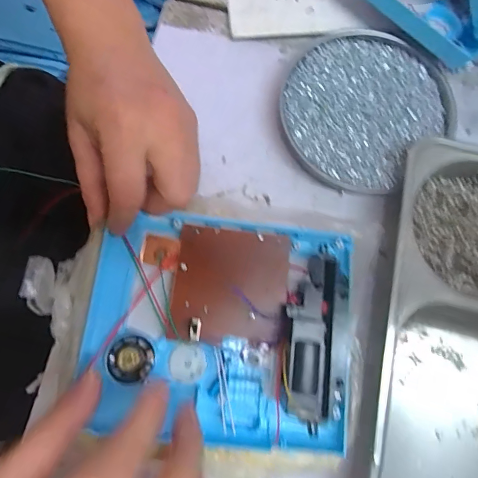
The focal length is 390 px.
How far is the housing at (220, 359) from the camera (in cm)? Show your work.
Edges: (79, 343), (350, 343)
Actual span ≈ 16.4 cm
Apparent span = 350 − 79 = 271 px
Depth = focal length × actual span / apparent span = 390 × 16.4 / 271 = 23.6 cm
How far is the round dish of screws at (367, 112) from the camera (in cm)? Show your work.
Edges: (278, 112), (456, 112)
Actual span ≈ 14.5 cm
Apparent span = 456 − 278 = 178 px
Depth = focal length × actual span / apparent span = 390 × 14.5 / 178 = 31.8 cm
